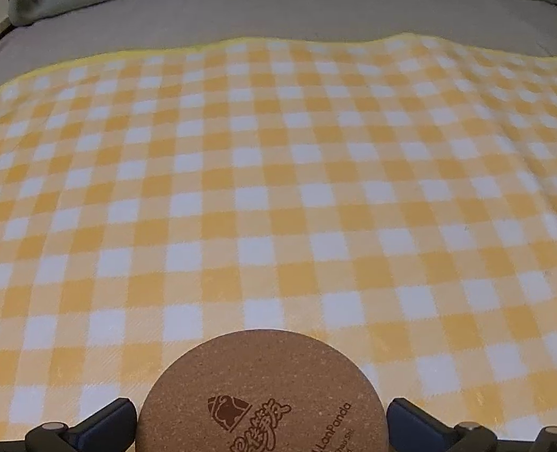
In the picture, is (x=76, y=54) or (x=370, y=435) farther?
(x=76, y=54)

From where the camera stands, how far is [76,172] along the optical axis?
0.250 metres

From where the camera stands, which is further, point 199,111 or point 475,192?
point 199,111

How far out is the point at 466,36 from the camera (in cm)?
40.9

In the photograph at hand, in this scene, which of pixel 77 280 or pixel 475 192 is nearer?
pixel 77 280

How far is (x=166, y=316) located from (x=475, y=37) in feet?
1.534

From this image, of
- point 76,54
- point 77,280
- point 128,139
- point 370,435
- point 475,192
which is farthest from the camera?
point 76,54

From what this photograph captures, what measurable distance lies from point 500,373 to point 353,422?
0.271 feet

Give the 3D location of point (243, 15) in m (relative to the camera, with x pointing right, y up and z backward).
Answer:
(-0.039, 0.266, -0.446)

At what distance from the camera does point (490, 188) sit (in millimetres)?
239

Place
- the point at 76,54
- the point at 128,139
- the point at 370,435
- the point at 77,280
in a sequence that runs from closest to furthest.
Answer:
the point at 370,435 < the point at 77,280 < the point at 128,139 < the point at 76,54

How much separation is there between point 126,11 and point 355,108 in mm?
398

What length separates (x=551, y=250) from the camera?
0.672 feet

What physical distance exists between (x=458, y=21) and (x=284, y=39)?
260 mm

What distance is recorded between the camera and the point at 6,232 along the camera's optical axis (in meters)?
0.215

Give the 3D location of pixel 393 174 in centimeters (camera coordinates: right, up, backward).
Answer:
(7.3, 3.4, -24.8)

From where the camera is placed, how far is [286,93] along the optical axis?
0.309 m

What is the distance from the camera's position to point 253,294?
191mm

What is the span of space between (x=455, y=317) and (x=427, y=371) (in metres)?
0.034

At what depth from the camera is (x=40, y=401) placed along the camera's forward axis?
14.5 cm

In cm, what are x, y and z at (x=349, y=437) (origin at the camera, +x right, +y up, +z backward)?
(2.7, -7.6, -13.0)

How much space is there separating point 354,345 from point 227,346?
5.8 centimetres

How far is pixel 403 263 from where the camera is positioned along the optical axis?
0.203 meters
